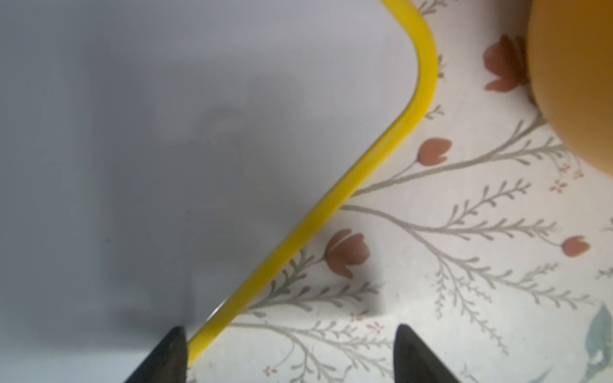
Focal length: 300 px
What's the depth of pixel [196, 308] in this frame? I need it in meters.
0.100 meters

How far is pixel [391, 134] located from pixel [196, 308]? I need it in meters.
0.083 meters

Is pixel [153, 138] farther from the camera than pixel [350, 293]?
no

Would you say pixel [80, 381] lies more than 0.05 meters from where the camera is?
yes

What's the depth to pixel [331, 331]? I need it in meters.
0.108 meters

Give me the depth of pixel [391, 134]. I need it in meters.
0.092 meters

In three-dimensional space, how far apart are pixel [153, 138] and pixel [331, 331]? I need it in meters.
0.084 meters

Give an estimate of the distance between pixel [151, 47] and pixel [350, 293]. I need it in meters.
0.095 meters

